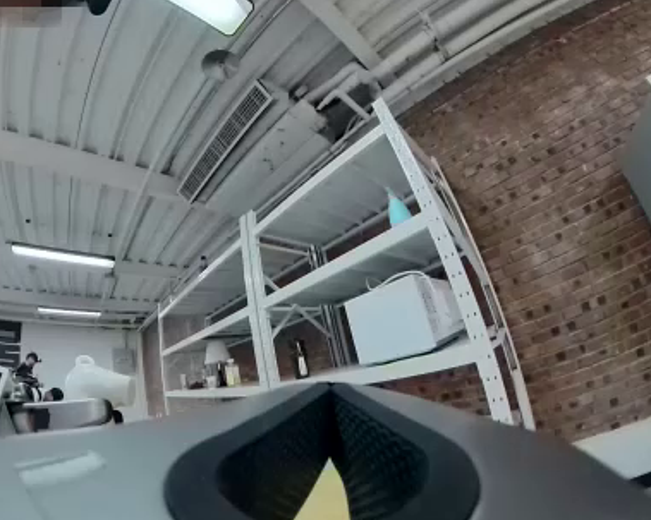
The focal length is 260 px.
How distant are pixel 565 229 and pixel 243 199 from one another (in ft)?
7.204

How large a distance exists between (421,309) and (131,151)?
2.273 meters

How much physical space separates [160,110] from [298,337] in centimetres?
188.4

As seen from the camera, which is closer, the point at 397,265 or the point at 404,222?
the point at 404,222

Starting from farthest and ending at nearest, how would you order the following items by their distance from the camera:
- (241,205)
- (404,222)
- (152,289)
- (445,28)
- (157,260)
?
(152,289), (157,260), (241,205), (445,28), (404,222)

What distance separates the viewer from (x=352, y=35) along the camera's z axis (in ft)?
3.744

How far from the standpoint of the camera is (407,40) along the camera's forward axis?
132.7 centimetres

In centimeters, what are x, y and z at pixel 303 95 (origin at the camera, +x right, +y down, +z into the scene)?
(-16.3, -112.9, 158.7)

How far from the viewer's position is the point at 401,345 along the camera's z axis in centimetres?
74.1

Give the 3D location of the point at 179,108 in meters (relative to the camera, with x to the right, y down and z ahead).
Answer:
(-1.014, -1.030, 1.499)

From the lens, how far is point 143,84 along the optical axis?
1.252m

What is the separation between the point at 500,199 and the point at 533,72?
0.801 meters

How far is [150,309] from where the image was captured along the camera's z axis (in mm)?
4530

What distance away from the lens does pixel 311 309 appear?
1.616 meters

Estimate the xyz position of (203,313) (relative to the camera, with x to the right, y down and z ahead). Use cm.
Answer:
(-133.3, 58.2, 266.3)

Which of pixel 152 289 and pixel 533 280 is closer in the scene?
pixel 533 280

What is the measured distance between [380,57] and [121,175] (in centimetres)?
211.1

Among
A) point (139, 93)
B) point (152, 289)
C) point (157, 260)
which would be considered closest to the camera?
point (139, 93)

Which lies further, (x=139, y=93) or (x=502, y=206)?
(x=139, y=93)

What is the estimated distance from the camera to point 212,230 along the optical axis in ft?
9.698

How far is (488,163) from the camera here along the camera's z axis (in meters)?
1.153

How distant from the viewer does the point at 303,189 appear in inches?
43.94

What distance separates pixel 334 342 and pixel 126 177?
2.031 metres
